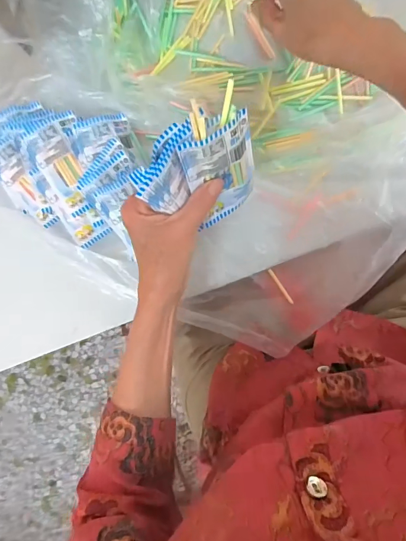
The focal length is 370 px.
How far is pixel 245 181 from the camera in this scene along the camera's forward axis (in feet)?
1.133

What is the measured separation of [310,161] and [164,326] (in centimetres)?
24.2

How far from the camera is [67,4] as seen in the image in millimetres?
382

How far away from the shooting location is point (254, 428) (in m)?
0.342

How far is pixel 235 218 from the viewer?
16.86 inches

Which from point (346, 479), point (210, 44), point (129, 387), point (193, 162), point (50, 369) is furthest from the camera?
point (50, 369)

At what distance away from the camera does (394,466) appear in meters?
0.244

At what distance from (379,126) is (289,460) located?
0.348 metres

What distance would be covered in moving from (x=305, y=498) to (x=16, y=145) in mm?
436

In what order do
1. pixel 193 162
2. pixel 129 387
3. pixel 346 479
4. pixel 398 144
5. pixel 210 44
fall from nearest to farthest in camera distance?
pixel 346 479 < pixel 193 162 < pixel 129 387 < pixel 398 144 < pixel 210 44

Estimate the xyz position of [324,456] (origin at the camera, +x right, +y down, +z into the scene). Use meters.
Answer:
(0.086, 0.132, 0.263)

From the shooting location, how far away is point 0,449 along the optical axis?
1110 mm

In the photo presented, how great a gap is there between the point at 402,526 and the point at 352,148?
33.8 centimetres

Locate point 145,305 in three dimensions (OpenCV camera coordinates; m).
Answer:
(-0.050, 0.031, 0.328)

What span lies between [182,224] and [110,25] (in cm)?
23.5

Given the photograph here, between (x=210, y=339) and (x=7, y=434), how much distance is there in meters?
0.926

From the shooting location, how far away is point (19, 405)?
1109mm

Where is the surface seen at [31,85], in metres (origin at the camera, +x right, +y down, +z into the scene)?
(-0.199, -0.214, 0.430)

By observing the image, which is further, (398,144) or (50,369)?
(50,369)

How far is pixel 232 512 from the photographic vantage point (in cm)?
24.9

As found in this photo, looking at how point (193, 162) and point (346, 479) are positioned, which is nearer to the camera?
point (346, 479)

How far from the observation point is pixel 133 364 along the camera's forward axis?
33.5 centimetres
